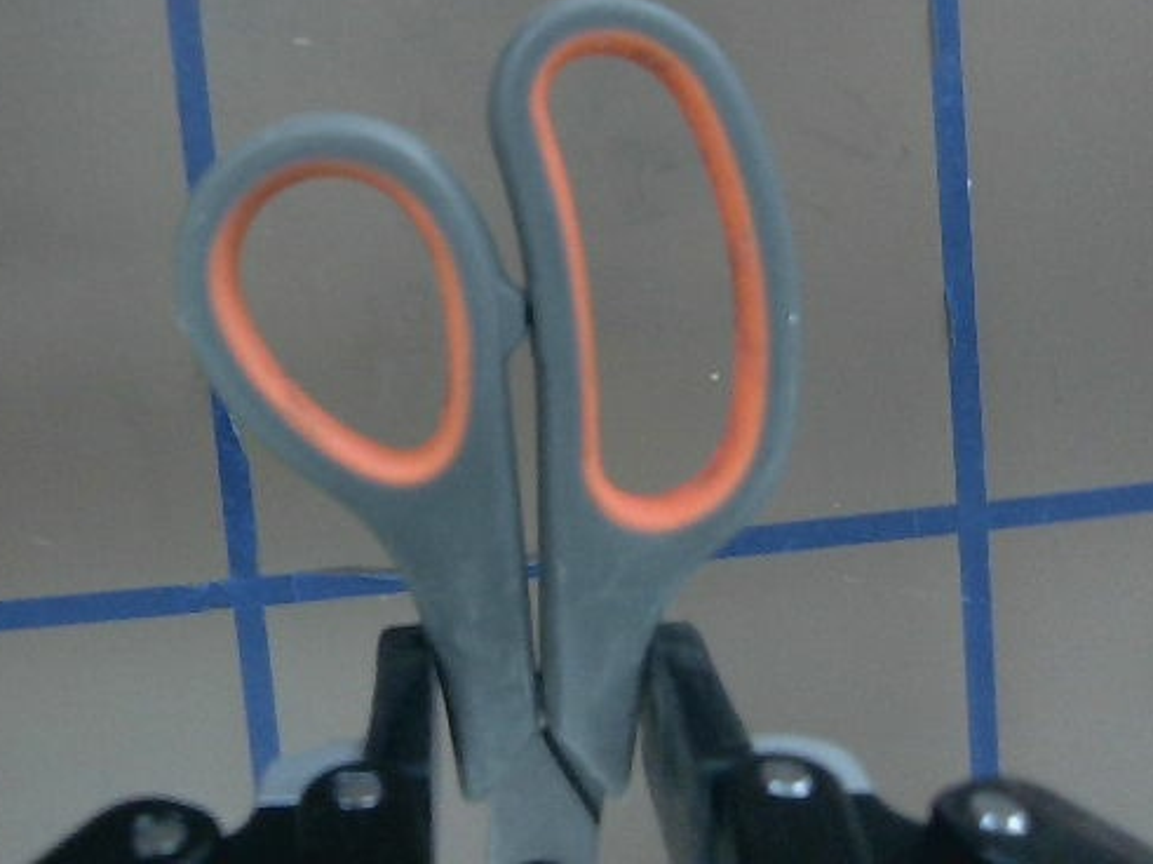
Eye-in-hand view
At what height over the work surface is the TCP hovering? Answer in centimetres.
18.9
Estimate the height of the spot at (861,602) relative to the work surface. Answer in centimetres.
0.0
